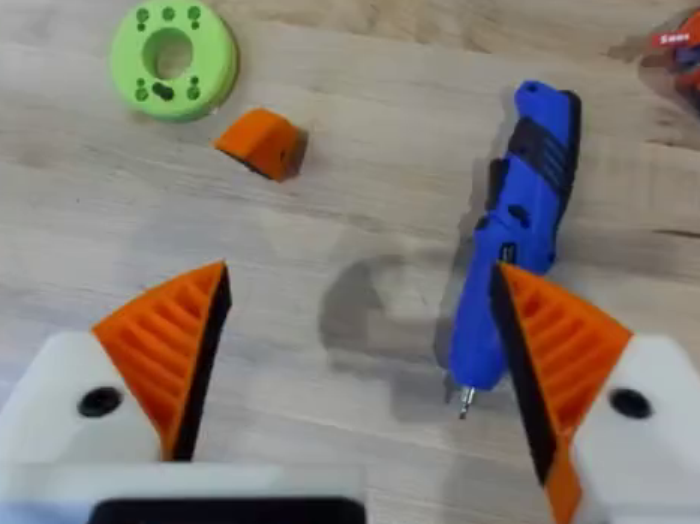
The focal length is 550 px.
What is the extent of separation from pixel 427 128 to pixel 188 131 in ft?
0.580

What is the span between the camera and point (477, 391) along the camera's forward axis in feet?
1.272

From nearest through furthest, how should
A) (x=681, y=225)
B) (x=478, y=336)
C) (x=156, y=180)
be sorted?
(x=478, y=336), (x=681, y=225), (x=156, y=180)

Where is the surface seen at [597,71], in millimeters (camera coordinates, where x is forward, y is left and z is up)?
(378, -173, 134)

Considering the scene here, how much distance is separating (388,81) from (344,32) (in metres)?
0.049

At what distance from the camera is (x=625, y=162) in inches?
14.83

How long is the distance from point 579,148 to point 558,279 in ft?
0.296

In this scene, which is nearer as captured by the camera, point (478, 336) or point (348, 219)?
point (478, 336)

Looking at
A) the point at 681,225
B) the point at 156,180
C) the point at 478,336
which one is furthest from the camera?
the point at 156,180

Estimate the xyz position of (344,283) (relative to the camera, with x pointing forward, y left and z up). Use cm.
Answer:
(39.6, 0.4, -1.6)

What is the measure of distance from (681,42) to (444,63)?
0.147m

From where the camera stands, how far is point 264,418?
40.2 centimetres

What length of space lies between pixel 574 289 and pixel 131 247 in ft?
1.061

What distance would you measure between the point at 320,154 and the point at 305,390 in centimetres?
17.1

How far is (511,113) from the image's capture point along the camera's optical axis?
1.260 feet

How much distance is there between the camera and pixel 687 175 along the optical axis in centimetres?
37.3

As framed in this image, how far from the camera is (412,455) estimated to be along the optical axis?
0.392 meters

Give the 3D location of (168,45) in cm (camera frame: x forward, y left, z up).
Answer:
(40.5, 13.4, 16.0)

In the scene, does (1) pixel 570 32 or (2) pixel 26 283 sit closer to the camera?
(1) pixel 570 32

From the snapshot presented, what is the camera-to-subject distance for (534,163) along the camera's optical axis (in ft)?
1.136

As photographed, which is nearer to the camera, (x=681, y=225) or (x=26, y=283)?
(x=681, y=225)

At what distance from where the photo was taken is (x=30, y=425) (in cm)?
11.4

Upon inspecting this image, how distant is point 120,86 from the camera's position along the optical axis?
0.392 m
